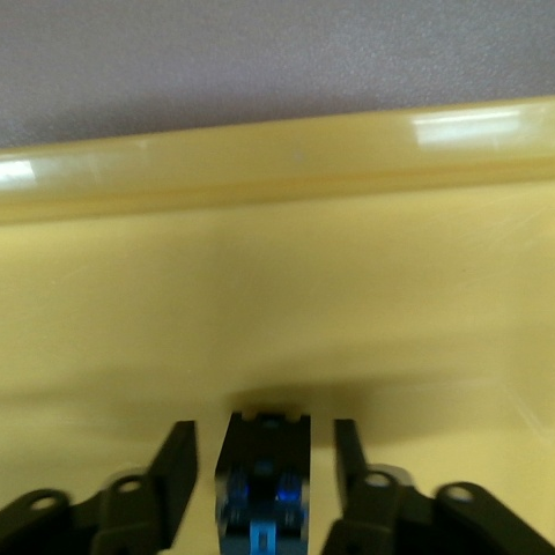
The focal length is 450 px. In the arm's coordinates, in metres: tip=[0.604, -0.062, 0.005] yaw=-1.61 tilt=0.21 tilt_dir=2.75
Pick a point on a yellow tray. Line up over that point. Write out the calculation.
Yellow tray: at (436, 276)
Where the gripper would land: (264, 442)
Gap right in the picture ≈ 0.058 m
Gap up in the picture ≈ 0.062 m
Picture right, in the arm's axes = (cos(yaw), sin(yaw)) = (cos(-1.61), sin(-1.61)) = (-0.039, -0.999)
Picture up, in the arm's axes = (-sin(yaw), cos(yaw)) = (0.999, -0.039)
Move = gap right * picture right + gap up * picture up = 0.058 * (-0.039, -0.999) + 0.062 * (0.999, -0.039) = (0.060, -0.060) m
New position = tip + move = (0.604, -0.062) + (0.060, -0.060) = (0.664, -0.122) m
Distance to move = sqrt(0.060^2 + (-0.060)^2) = 0.085 m
Already lined up (within 0.02 m)? 0.085 >= 0.02, so no
